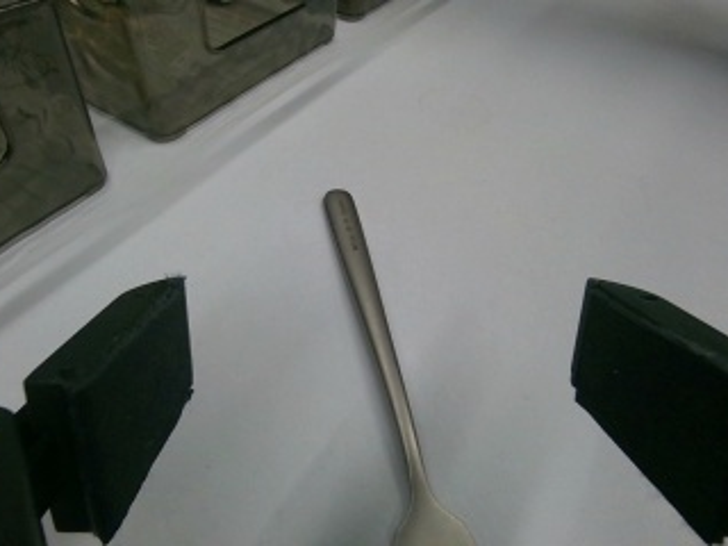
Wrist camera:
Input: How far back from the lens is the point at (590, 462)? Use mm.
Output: About 157 millimeters
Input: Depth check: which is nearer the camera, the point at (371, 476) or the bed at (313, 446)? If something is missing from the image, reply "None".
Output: None
